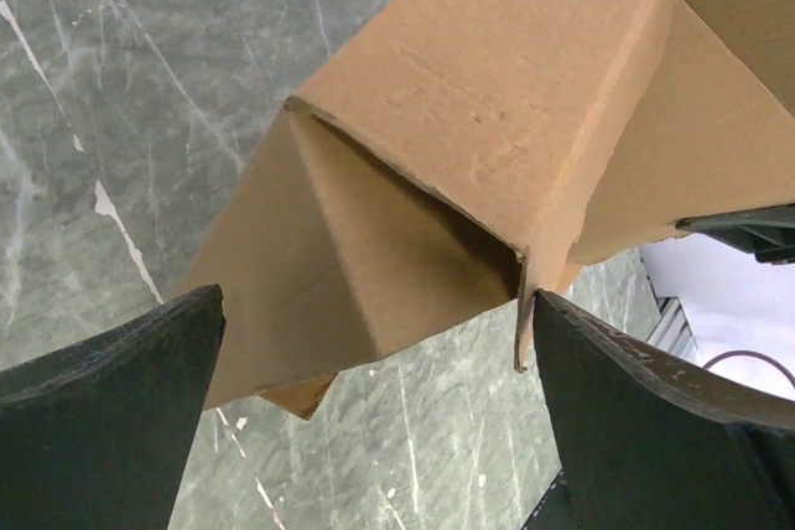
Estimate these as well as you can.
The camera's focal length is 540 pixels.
Input: In a straight line, how far is the box at (557, 108) from the fingertips (meters)? Roughly is fine. Tell me briefly.
Output: Close to 0.07 metres.
